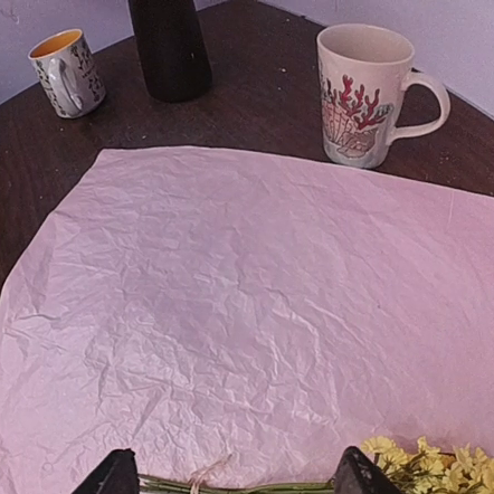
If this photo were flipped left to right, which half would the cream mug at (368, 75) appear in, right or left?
Left.
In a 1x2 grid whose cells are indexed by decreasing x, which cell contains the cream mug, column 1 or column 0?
Column 0.
